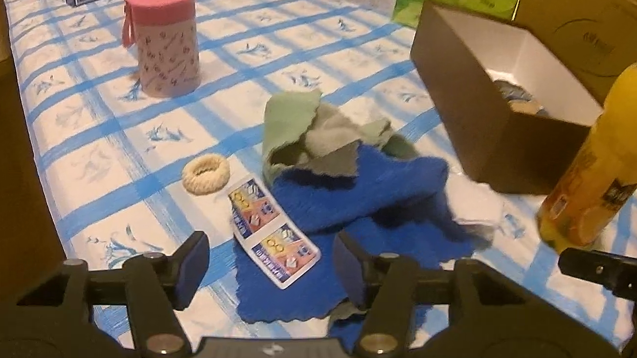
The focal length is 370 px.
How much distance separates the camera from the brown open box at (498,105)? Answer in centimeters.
Its depth is about 33 cm.
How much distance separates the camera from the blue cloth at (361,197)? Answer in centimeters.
Its depth is about 32 cm.
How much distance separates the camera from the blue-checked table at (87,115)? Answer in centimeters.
Its depth is about 44 cm.
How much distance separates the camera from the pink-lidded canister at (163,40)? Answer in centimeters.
Its depth is about 43 cm.
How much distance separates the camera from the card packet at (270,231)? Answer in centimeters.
Its depth is about 31 cm.
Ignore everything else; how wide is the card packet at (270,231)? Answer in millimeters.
I'd say 50 mm.
